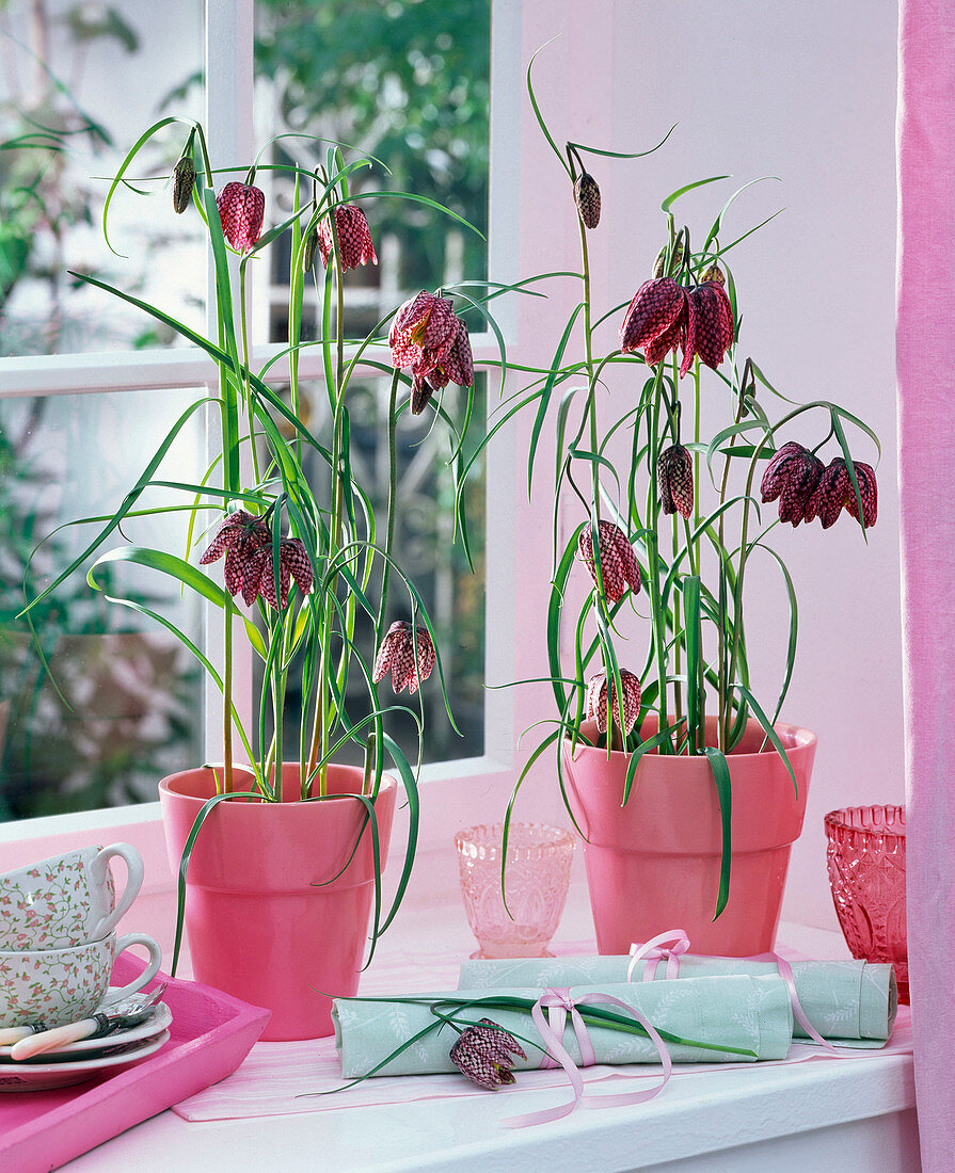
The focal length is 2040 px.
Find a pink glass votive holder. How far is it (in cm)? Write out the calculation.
Pixel: (871, 883)
Endpoints: (859, 808), (901, 1000)
Size in pixels = sqrt((901 - 859)^2 + (1000 - 808)^2) = 197 px
True size ≈ 10.9 cm
Depth = focal length * true size / size in pixels = 2040 * 10.9 / 197 = 112.9 cm
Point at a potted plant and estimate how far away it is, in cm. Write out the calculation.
Pixel: (293, 597)
Endpoints: (293, 167), (293, 1033)
Size in pixels = 1033 - 167 = 866 px
True size ≈ 46.0 cm
Depth = focal length * true size / size in pixels = 2040 * 46.0 / 866 = 108.4 cm
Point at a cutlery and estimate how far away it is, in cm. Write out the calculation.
Pixel: (83, 1028)
Endpoints: (10, 1053), (164, 992)
Size in pixels = sqrt((164 - 10)^2 + (1053 - 992)^2) = 166 px
True size ≈ 7.9 cm
Depth = focal length * true size / size in pixels = 2040 * 7.9 / 166 = 97.1 cm
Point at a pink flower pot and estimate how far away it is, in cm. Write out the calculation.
Pixel: (280, 892)
Endpoints: (244, 772), (305, 1037)
Size in pixels = sqrt((305 - 244)^2 + (1037 - 772)^2) = 272 px
True size ≈ 14.3 cm
Depth = focal length * true size / size in pixels = 2040 * 14.3 / 272 = 107.2 cm
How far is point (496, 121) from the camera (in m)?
1.391
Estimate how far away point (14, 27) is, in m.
1.210
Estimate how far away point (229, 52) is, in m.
1.243
